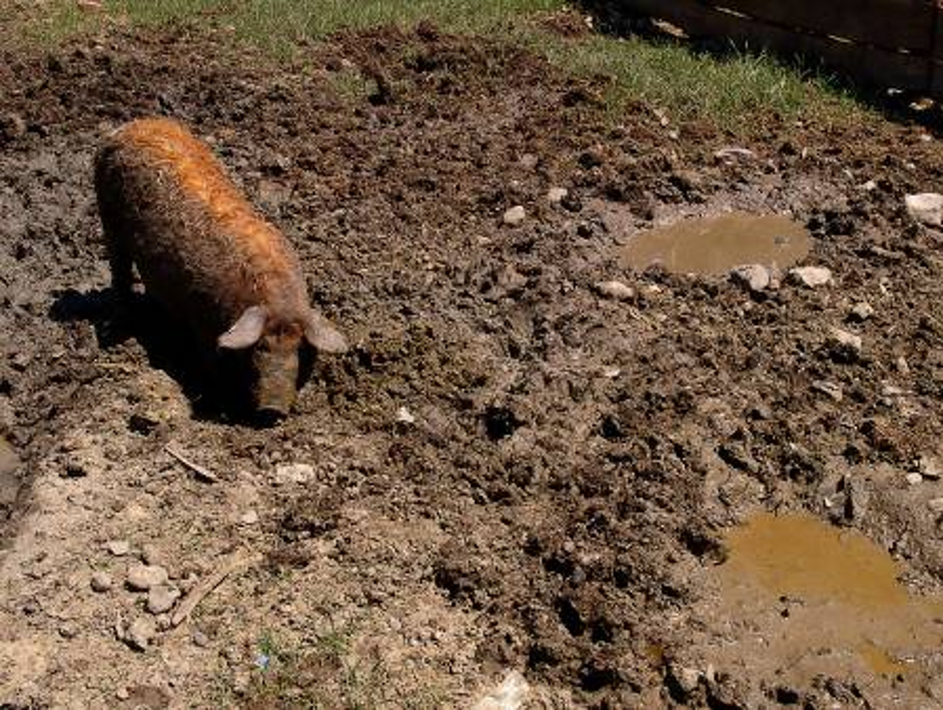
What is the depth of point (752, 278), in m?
5.943
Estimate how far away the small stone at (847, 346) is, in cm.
543.8
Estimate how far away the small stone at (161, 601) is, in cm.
423.0
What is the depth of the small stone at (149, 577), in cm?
431.4
